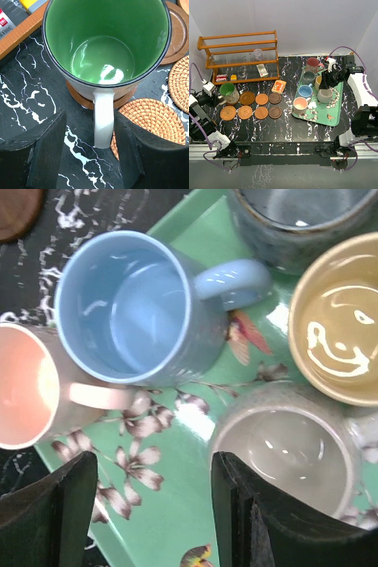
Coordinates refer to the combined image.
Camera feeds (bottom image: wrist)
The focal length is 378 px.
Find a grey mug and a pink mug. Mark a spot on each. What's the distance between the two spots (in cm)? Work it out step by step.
Grey mug: pixel (297, 205), depth ≈ 25.8 cm
Pink mug: pixel (12, 383), depth ≈ 30.8 cm
Offset across the image ≈ 24.9 cm
Depth offset = 30.8 - 25.8 = 5.0 cm
Straight-line distance = sqrt(offset across the image^2 + depth offset^2) = sqrt(24.9^2 + 5.0^2) = 25.4 cm
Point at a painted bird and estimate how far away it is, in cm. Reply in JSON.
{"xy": [197, 566], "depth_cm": 33.0}
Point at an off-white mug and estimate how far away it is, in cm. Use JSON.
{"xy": [288, 455], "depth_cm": 28.7}
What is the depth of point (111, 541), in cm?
34.7
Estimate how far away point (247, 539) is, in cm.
8.8
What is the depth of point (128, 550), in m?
0.35
